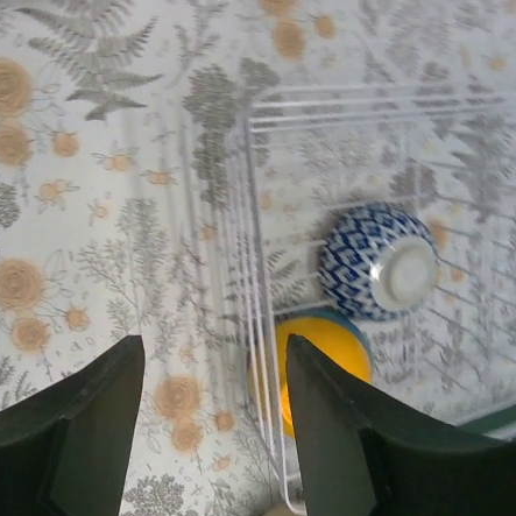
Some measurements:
Between the blue-patterned bowl seen at (379, 255) and the image centre, which has the smaller pixel x-coordinate, the object or the centre?
A) the object
B) the centre

B

With the least rotation, the arm should get the blue-patterned bowl seen at (379, 255) off the edge of the image. Should the camera yaw left or right?
A) left
B) right

A

